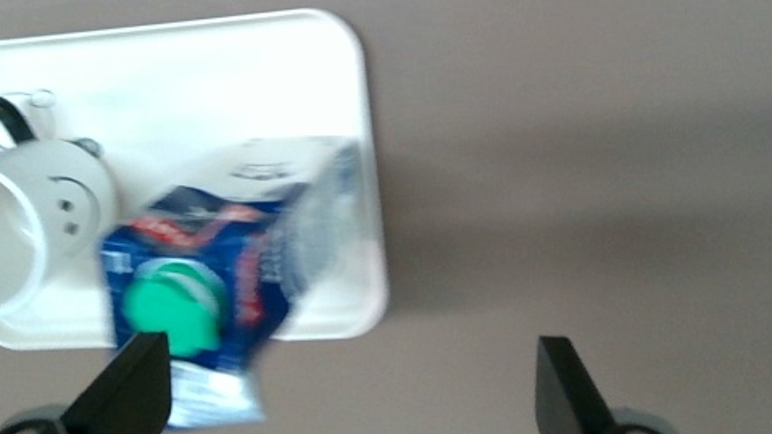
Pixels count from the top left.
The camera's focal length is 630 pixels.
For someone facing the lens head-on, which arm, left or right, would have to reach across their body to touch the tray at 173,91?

left

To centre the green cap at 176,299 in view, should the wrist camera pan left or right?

left

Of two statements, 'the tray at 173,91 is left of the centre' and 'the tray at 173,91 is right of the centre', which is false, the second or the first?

the second

